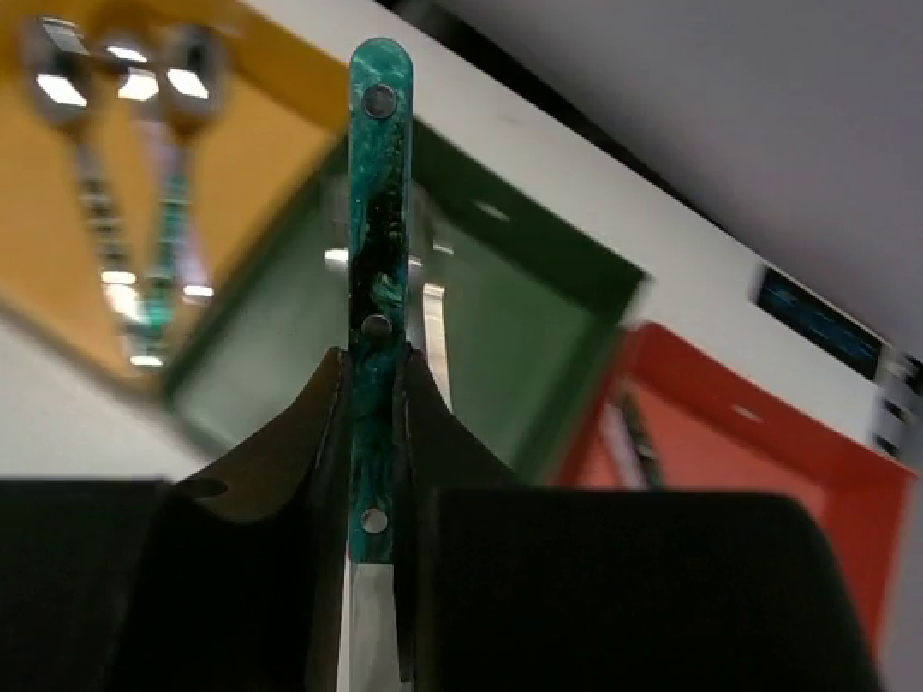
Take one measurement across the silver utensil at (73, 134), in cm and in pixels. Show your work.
Real span ≈ 19.6 cm
Edges: (45, 15), (125, 355)
Span in pixels = sqrt((125 - 45)^2 + (355 - 15)^2) = 349 px
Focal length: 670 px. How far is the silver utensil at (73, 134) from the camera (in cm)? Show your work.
Distance = focal length * real span / span in pixels = 670 * 19.6 / 349 = 37.6 cm
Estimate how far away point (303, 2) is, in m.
0.444
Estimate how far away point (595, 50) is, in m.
0.416
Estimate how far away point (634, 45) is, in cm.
39.7
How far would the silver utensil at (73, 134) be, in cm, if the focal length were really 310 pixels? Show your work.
Distance = focal length * real span / span in pixels = 310 * 19.6 / 349 = 17.4 cm
